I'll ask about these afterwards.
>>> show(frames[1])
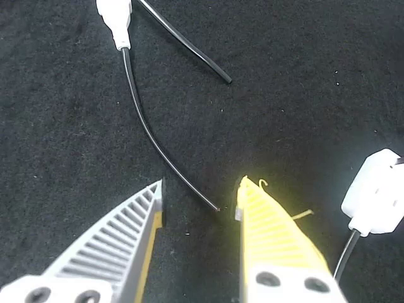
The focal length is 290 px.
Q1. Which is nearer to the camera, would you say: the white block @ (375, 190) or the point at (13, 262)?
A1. The point at (13, 262).

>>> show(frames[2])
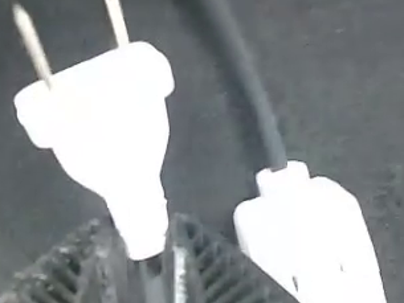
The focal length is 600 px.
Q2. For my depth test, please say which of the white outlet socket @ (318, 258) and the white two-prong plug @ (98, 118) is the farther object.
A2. The white outlet socket.

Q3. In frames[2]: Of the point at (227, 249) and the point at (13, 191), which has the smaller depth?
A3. The point at (227, 249).

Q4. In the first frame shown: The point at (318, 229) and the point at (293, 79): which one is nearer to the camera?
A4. The point at (318, 229).

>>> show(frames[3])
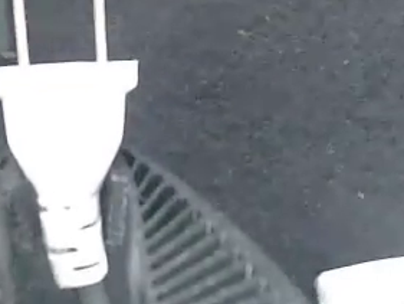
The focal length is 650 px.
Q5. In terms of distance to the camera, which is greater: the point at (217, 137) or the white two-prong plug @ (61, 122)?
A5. The point at (217, 137).

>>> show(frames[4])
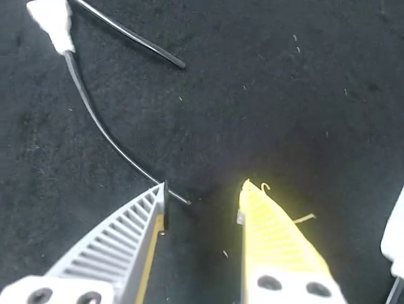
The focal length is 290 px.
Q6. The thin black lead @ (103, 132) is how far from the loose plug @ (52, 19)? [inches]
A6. Roughly 3.3in.

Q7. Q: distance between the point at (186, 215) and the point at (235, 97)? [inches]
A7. Roughly 3.3in.

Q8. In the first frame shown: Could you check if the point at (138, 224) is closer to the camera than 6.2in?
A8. Yes.

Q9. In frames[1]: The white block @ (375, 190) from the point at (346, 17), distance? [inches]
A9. Roughly 5.9in.

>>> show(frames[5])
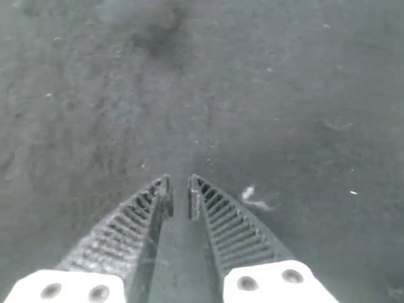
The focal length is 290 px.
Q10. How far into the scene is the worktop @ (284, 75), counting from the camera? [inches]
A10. Roughly 5.4in.

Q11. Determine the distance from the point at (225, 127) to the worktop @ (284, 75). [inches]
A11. Roughly 1.5in.

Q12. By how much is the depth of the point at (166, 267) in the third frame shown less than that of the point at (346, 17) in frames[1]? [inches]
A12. 5.5in.

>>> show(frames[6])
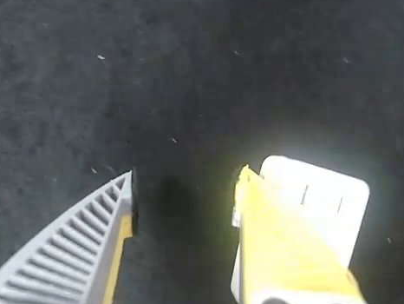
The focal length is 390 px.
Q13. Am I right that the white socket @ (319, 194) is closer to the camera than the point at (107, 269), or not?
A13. No.

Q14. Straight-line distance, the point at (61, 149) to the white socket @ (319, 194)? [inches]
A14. Roughly 3.3in.

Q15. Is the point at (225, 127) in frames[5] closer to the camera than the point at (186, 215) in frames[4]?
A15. Yes.

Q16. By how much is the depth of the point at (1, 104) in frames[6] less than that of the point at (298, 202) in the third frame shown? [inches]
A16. 2.4in.

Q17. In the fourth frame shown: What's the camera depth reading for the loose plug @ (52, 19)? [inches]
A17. Roughly 7.3in.

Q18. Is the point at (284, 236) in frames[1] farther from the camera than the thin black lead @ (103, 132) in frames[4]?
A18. No.

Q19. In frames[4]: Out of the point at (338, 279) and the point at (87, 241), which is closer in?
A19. The point at (87, 241).

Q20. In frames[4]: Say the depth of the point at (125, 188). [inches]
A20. Roughly 6.4in.

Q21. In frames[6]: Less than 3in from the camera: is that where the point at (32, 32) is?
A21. No.

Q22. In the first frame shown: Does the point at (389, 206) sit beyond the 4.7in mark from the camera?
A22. Yes.

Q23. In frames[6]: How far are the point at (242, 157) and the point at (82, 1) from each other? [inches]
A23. Roughly 3.0in.

